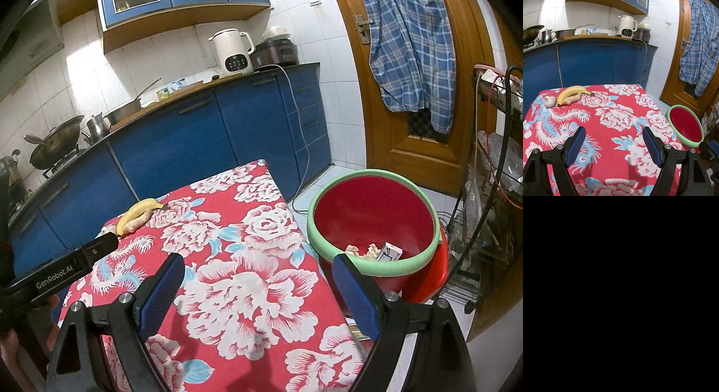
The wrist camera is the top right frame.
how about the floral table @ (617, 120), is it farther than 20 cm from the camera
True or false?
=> True.
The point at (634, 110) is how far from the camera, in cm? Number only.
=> 34.1
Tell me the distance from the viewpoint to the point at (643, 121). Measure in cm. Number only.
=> 30.2
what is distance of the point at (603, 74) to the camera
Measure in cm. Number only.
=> 75.8
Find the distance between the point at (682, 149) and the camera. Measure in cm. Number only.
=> 21.4
